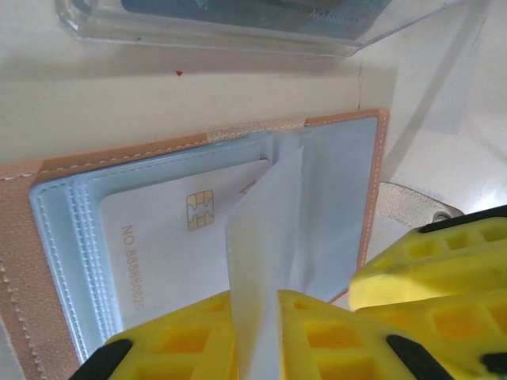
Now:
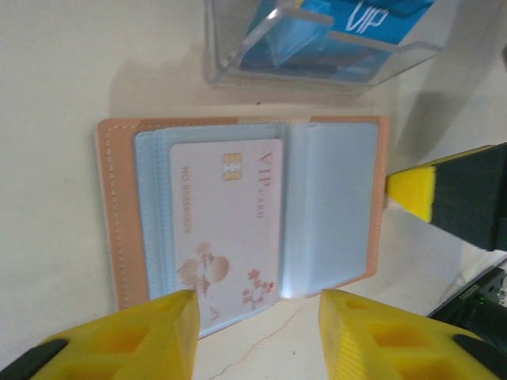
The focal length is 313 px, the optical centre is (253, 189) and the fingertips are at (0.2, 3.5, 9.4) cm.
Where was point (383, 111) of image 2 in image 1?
[375, 81]
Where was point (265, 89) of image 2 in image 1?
[187, 48]
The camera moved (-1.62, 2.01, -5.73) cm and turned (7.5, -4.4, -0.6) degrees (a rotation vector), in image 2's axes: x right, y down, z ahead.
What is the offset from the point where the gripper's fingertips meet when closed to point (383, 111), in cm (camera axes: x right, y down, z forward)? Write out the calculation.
Match in image 1: (375, 81)
Lens distortion: small
Corrected for the turn = (375, 81) rotated by (-7.5, 4.4, 0.6) degrees = (400, 124)
Parallax in x = 400 - 383 = 17 px
Pixels from centre = 400 - 253 = 147 px
Depth = (focal length * move right - pixels from centre * move ahead) / parallax = (313 * (-1.62) - 147 * (-5.73)) / 17 = (-507.06 - (-842.31)) / 17 = 335.25 / 17 = 19.7 cm
Right of the camera = (x - centre x) * depth / focal length = (383 - 253) * 19.7 / 313 = 8.2 cm
Down from the camera = (y - centre y) * depth / focal length = (111 - 189) * 19.7 / 313 = -4.9 cm
Offset = (right, down, depth) - fingertips = (8.2, -4.9, 19.7) - (0.2, 3.5, 9.4) = (8.0, -8.4, 10.3) cm
Is that point where the fingertips would close? no
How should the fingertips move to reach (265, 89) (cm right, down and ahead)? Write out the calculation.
Match in image 1: (187, 48)
Lens distortion: small
Corrected for the turn = (187, 48) rotated by (-7.5, 4.4, 0.6) degrees = (215, 96)
Parallax in x = 215 - 265 = -50 px
Pixels from centre = 215 - 253 = -38 px
Depth = (focal length * move right - pixels from centre * move ahead) / parallax = (313 * (-1.62) - (-38) * (-5.73)) / (-50) = (-507.06 - 217.74) / (-50) = -724.8 / (-50) = 14.5 cm
Right of the camera = (x - centre x) * depth / focal length = (265 - 253) * 14.5 / 313 = 0.6 cm
Down from the camera = (y - centre y) * depth / focal length = (89 - 189) * 14.5 / 313 = -4.6 cm
Offset = (right, down, depth) - fingertips = (0.6, -4.6, 14.5) - (0.2, 3.5, 9.4) = (0.4, -8.1, 5.1) cm
Is that point where the fingertips would close? no
